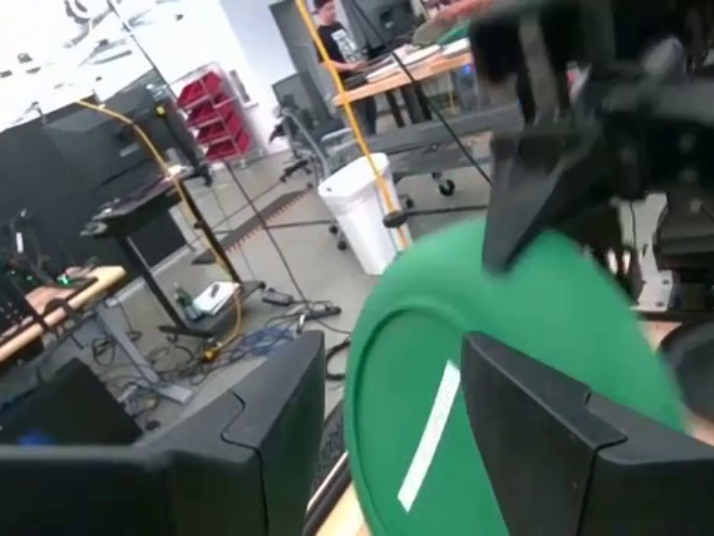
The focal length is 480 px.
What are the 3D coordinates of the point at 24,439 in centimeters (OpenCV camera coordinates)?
(-156.9, 81.1, 223.0)

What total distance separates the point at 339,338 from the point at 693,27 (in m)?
2.516

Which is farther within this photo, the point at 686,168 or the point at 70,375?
the point at 70,375

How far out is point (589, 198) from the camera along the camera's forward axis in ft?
0.774

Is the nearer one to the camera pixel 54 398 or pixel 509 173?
pixel 509 173

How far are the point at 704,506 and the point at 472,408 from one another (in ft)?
0.183

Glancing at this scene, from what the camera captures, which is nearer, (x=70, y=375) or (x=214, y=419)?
(x=214, y=419)

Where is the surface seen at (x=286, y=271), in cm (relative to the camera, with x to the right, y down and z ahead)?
(-56.0, 3.0, 381.0)

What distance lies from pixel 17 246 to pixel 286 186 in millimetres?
3436

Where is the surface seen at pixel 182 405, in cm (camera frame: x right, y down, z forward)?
(-100.1, 78.7, 273.2)

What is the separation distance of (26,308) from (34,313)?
1.68 inches

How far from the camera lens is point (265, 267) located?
4.034 m

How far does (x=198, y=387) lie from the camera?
9.298 feet

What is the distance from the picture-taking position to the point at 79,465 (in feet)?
0.110

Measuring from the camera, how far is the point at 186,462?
0.122 feet

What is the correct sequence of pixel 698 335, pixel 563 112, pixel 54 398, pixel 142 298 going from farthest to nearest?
pixel 142 298
pixel 54 398
pixel 698 335
pixel 563 112

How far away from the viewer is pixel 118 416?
8.396 feet

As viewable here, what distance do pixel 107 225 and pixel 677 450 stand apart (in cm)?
325.2

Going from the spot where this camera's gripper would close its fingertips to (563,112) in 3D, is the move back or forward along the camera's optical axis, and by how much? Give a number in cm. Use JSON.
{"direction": "forward", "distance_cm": 12.2}

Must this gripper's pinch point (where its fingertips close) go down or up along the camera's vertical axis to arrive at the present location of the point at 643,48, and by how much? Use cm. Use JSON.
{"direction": "up", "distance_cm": 14.1}

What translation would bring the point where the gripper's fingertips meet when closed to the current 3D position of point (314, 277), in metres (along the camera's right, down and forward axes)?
(-0.328, 0.053, 3.495)

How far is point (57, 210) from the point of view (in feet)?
9.478

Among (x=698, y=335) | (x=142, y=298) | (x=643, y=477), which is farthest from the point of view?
(x=142, y=298)

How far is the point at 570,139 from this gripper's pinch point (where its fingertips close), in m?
0.170

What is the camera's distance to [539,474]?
72 millimetres

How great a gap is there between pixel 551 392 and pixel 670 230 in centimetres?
67.3

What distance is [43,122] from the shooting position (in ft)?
8.996
